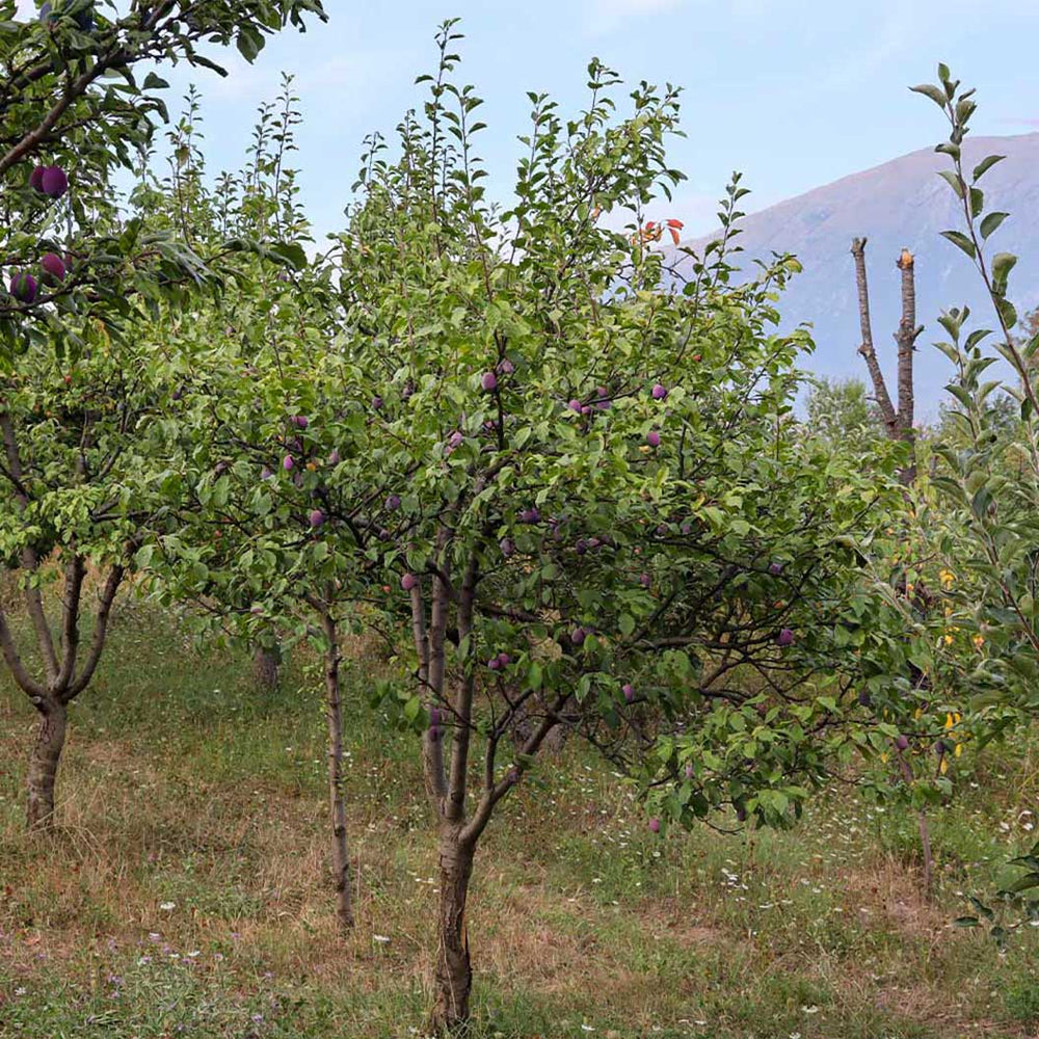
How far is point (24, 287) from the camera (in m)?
3.02
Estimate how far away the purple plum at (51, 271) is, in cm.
313.7
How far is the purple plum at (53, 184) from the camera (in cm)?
317.4
